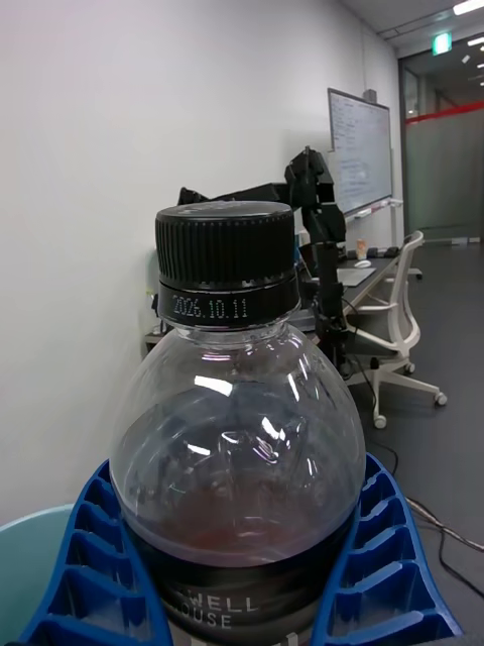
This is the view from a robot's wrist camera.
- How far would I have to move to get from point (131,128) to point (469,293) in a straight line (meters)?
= 3.38
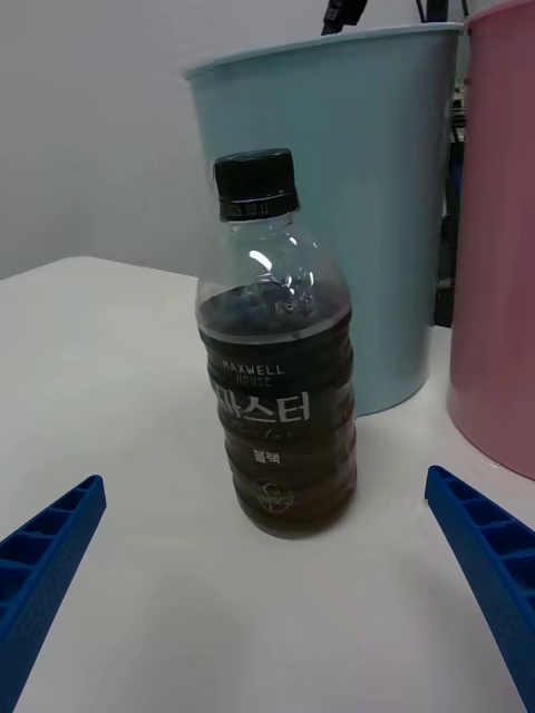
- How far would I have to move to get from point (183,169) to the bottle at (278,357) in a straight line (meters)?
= 1.55
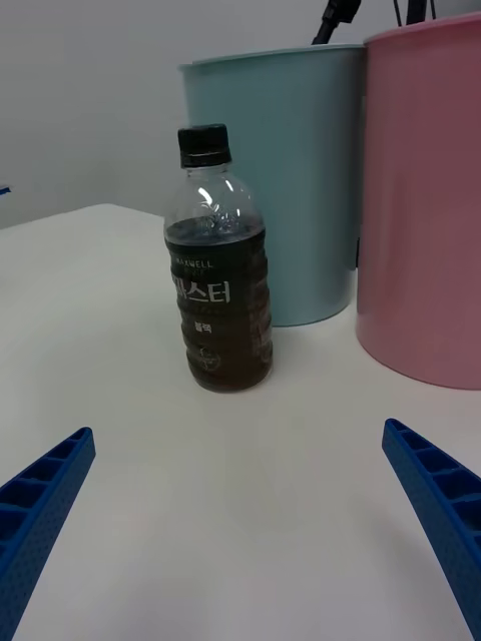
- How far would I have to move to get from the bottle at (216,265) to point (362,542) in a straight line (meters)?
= 0.17
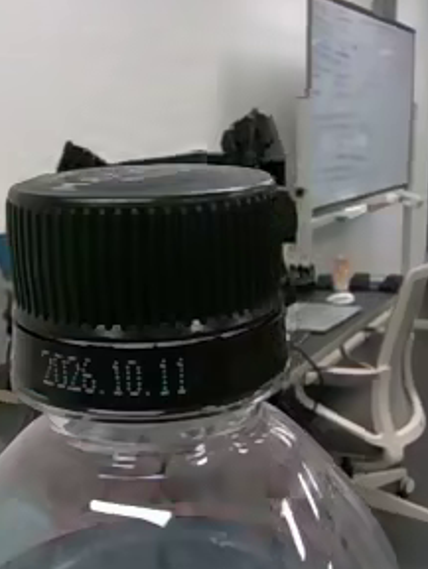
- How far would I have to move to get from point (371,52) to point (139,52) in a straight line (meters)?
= 1.66
